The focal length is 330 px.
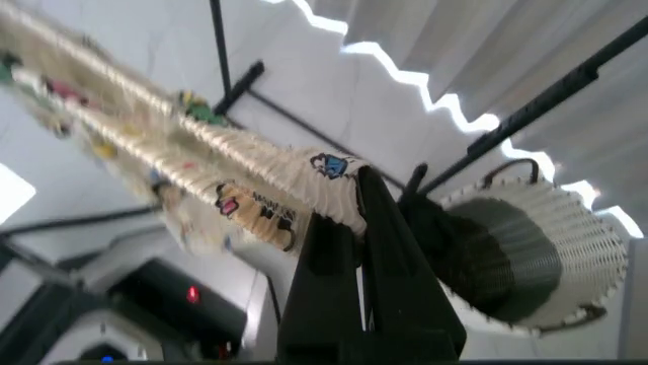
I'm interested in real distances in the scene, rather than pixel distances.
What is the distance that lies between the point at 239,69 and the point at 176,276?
2.664ft

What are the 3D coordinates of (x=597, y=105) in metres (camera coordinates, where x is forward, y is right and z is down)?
(1.049, 0.912, -0.244)

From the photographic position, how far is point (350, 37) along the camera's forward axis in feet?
4.36

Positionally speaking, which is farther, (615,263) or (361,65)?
(361,65)

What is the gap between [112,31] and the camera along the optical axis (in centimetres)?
118.6

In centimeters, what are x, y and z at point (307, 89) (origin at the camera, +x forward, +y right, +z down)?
(125.8, -4.8, -35.0)

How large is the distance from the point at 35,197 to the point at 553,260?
148.6cm

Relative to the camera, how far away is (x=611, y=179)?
121.4 cm

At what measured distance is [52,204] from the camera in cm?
95.2

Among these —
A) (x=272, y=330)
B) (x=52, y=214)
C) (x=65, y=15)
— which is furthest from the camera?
(x=65, y=15)

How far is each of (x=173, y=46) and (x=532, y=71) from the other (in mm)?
1270

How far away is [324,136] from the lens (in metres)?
1.20

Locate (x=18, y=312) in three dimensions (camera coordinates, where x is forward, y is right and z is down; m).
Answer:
(0.419, -0.392, 0.172)

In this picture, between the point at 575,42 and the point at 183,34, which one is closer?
the point at 575,42

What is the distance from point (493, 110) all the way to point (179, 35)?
48.77 inches

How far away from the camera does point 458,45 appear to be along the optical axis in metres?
1.14

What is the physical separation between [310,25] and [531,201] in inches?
41.37

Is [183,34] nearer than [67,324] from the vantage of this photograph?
No

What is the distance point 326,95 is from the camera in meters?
1.26

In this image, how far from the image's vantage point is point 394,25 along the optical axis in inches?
48.60

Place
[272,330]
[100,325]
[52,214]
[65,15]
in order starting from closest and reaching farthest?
[100,325], [272,330], [52,214], [65,15]

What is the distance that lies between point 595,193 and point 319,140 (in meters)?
1.13

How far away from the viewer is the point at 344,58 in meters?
1.33
